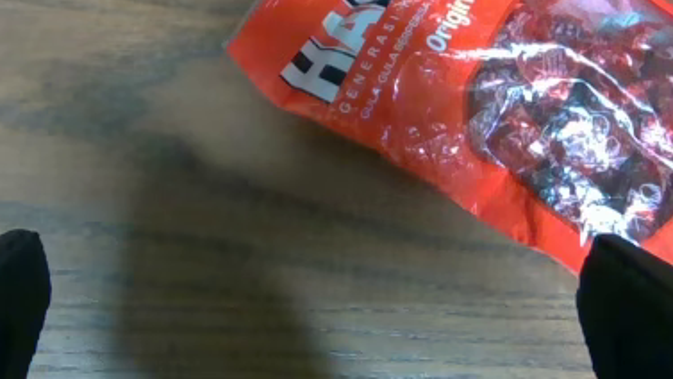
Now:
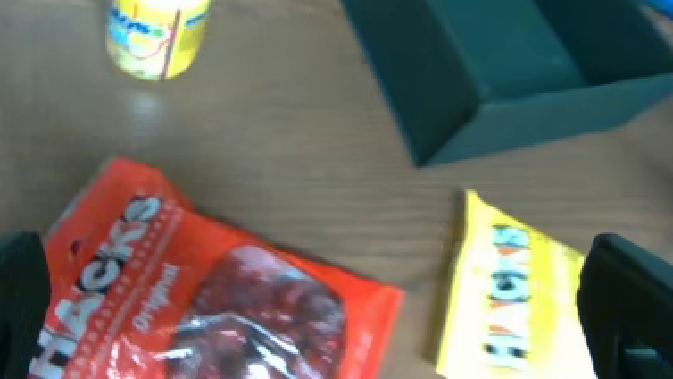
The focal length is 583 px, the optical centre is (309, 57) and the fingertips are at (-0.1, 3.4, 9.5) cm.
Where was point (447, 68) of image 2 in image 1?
out of view
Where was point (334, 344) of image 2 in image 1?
out of view
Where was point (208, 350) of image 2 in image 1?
[519, 91]
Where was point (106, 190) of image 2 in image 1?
out of view
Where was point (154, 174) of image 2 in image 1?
out of view
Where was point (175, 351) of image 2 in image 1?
[480, 82]
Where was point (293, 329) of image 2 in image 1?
[644, 82]
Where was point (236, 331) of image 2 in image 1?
[561, 73]
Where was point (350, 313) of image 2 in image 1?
out of view
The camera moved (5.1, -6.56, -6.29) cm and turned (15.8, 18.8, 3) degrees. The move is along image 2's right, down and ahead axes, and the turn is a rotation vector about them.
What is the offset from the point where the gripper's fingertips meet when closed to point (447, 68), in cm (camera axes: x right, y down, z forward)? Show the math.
Match in image 1: out of view, so can't triangulate
Depth ≈ 34.0 cm
Right of the camera = (x − centre x) × depth ÷ focal length = (447 − 309) × 34.0 ÷ 583 = 8.0 cm
Down from the camera = (y − centre y) × depth ÷ focal length = (68 − 57) × 34.0 ÷ 583 = 0.6 cm
From the fingertips = (right, down, depth) − fingertips = (8.0, 0.6, 34.0) − (-0.1, 3.4, 9.5) = (8.1, -2.8, 24.5) cm
Between the fingers? no
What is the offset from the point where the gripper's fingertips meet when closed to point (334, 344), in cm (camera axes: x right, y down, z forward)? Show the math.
Match in image 1: out of view, so can't triangulate
Depth ≈ 26.5 cm
Right of the camera = (x − centre x) × depth ÷ focal length = (334 − 309) × 26.5 ÷ 583 = 1.1 cm
Down from the camera = (y − centre y) × depth ÷ focal length = (344 − 57) × 26.5 ÷ 583 = 13.0 cm
From the fingertips = (right, down, depth) − fingertips = (1.1, 13.0, 26.5) − (-0.1, 3.4, 9.5) = (1.2, 9.6, 17.0) cm
Between the fingers? no
